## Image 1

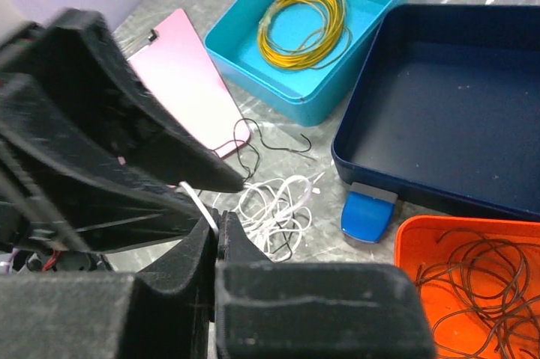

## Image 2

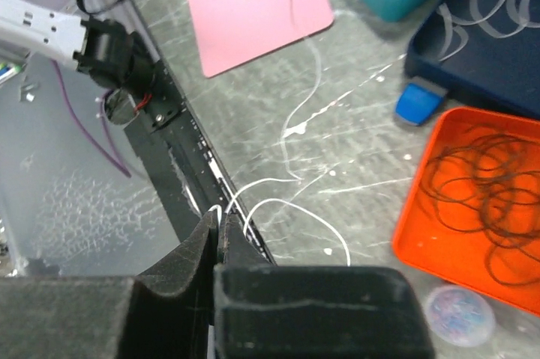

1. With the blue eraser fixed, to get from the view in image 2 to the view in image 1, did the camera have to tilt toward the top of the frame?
Yes.
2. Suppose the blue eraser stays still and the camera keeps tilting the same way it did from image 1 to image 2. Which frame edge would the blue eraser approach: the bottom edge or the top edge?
The top edge.
